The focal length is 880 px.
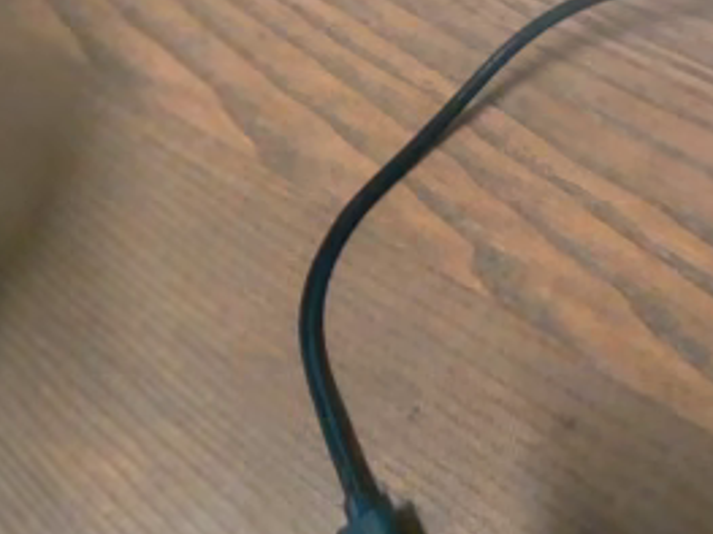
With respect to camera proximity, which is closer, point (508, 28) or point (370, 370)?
point (370, 370)

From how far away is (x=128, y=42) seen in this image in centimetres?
31.6

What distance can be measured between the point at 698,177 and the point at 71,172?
192mm

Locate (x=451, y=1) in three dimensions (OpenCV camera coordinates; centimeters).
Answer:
(3.0, -8.3, 28.4)

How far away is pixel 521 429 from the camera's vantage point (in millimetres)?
207

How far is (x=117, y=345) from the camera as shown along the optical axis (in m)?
0.253

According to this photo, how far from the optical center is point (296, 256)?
9.86 inches

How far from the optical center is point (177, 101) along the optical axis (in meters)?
0.295

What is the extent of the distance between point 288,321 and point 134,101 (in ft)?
0.350

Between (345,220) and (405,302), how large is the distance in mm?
33

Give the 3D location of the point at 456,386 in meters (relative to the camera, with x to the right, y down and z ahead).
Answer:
(0.025, 0.030, 0.217)

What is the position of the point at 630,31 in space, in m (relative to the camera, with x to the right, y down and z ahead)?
(0.080, -0.068, 0.258)

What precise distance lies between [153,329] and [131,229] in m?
0.037

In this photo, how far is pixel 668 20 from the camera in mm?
256

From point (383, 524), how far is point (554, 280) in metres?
0.076

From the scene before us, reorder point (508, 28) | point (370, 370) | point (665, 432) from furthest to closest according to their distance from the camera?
point (508, 28) > point (370, 370) > point (665, 432)

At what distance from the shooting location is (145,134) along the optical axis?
0.292 metres

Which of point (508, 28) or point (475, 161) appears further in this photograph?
point (508, 28)

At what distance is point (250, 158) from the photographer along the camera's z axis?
0.898ft

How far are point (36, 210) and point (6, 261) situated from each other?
1.9 centimetres

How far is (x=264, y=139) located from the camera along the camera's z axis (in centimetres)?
27.6

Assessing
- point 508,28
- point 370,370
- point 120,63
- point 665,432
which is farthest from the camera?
point 120,63

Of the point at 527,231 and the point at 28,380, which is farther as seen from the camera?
the point at 28,380
